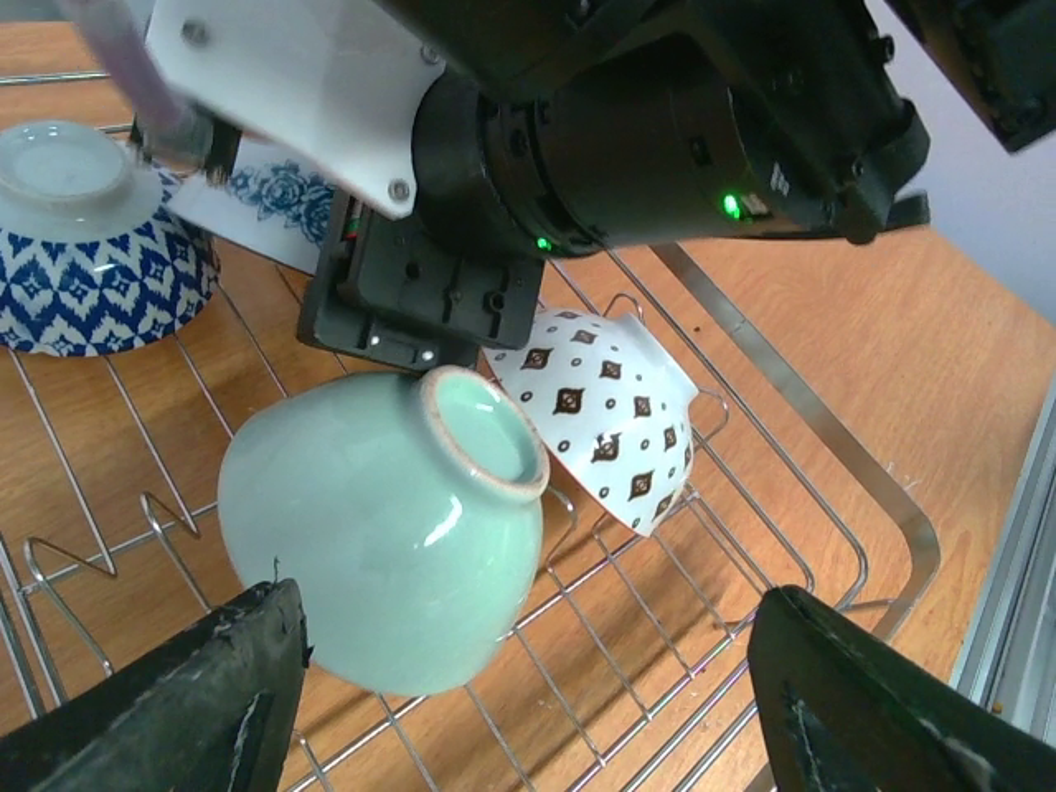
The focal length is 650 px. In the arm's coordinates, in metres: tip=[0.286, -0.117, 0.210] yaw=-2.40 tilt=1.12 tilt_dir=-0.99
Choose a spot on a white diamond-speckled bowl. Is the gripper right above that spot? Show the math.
White diamond-speckled bowl: pixel (599, 386)
Spot straight below the gripper: (364, 771)
Error right in the picture: about 0.057 m
Error up in the picture: about 0.120 m
Picture right, in the arm's axes = (cos(yaw), sin(yaw)) = (cos(-2.40), sin(-2.40)) = (-0.737, -0.675)
Picture up, in the arm's axes = (-sin(yaw), cos(yaw)) = (0.675, -0.737)
Move = error right * picture right + error up * picture up = 0.057 * (-0.737, -0.675) + 0.120 * (0.675, -0.737) = (0.039, -0.127) m
New position = tip + move = (0.286, -0.117) + (0.039, -0.127) = (0.325, -0.244) m
Length of the move = sqrt(0.039^2 + (-0.127)^2) = 0.133 m
Lined up (within 0.02 m)? 0.133 >= 0.02, so no
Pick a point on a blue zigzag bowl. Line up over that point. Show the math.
Blue zigzag bowl: pixel (104, 273)
Spot straight below the gripper: (364, 771)
Error right in the picture: about -0.139 m
Error up in the picture: about 0.161 m
Picture right, in the arm's axes = (cos(yaw), sin(yaw)) = (cos(-2.40), sin(-2.40)) = (-0.737, -0.675)
Picture up, in the arm's axes = (-sin(yaw), cos(yaw)) = (0.675, -0.737)
Move = error right * picture right + error up * picture up = -0.139 * (-0.737, -0.675) + 0.161 * (0.675, -0.737) = (0.211, -0.025) m
New position = tip + move = (0.286, -0.117) + (0.211, -0.025) = (0.497, -0.142) m
Length of the move = sqrt(0.211^2 + (-0.025)^2) = 0.212 m
Lined up before the move (within 0.02 m)? 0.212 >= 0.02, so no
